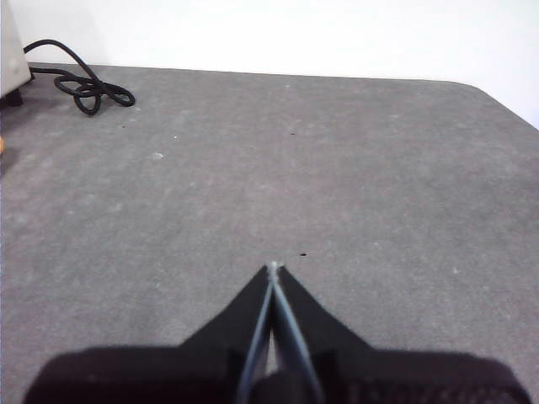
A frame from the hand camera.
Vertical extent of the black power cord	4.9 cm
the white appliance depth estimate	50.6 cm
